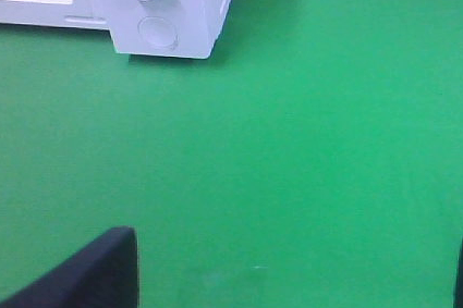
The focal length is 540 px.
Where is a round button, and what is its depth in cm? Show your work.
Position in the image: (158, 32)
Endpoints: (139, 32), (177, 32)
Size in the image = 177 - 139 = 38 px
Actual size ≈ 3.3 cm
Distance from the camera = focal length · actual size / size in the image = 540 · 3.3 / 38 = 46.9 cm
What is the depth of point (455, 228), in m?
0.409
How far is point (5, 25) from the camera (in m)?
0.565
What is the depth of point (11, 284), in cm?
37.1
